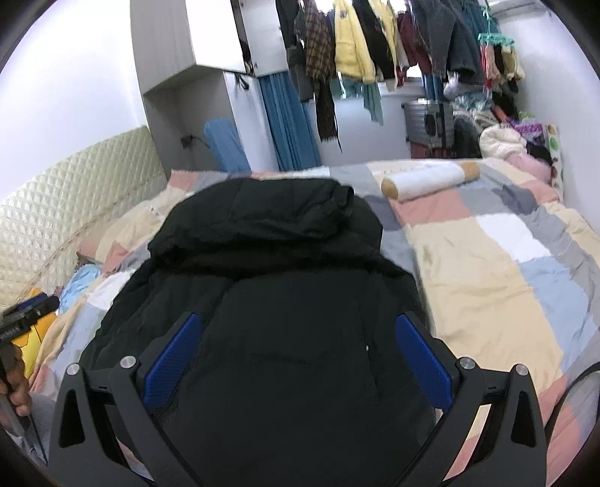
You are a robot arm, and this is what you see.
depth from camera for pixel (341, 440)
Looks like 14.2 cm.
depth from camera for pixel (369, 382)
Looks like 19.1 cm.
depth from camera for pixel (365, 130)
Looks like 208.5 cm.
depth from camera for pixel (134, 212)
Looks like 81.5 cm.
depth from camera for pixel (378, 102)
Looks like 145.5 cm.
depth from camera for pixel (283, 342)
Looks like 25.0 cm.
